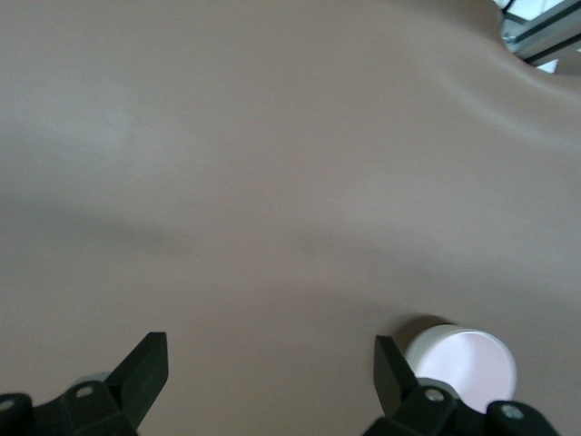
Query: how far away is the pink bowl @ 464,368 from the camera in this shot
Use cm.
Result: approximately 42.6 centimeters
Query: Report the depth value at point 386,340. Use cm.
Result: approximately 14.3 centimeters
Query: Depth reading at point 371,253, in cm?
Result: approximately 42.1 centimeters
